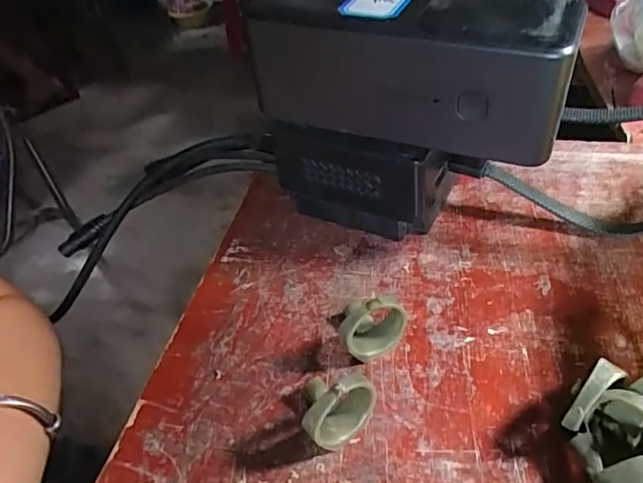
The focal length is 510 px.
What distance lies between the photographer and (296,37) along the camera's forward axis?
0.668ft

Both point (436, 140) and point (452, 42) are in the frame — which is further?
point (436, 140)

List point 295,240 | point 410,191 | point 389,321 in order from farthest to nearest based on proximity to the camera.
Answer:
point 295,240 > point 410,191 > point 389,321

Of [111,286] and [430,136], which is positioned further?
[111,286]

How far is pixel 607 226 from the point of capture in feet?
0.749

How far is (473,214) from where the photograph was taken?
25.1cm

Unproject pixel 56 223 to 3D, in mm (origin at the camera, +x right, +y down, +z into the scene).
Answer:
(-789, -54, 1599)

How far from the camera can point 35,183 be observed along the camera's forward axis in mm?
1577

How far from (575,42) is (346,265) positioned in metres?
0.130

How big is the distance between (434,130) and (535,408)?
4.35 inches

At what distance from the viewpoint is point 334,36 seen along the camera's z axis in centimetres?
19.0

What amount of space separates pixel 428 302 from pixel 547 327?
0.049 metres

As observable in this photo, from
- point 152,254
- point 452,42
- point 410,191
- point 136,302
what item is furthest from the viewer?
point 152,254

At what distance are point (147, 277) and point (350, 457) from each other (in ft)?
4.386

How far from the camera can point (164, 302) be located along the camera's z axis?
134.3cm

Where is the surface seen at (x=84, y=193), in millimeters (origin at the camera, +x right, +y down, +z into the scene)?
(-793, -162, 1794)

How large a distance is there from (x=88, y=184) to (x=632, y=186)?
1.821 metres

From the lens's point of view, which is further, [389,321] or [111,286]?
[111,286]

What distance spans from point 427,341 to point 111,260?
1.383 meters

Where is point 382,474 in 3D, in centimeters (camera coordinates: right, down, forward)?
(2.0, 7.7, 16.7)

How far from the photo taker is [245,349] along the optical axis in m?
0.210

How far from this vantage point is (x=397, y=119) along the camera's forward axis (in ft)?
0.668

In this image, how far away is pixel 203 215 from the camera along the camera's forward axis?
5.012ft
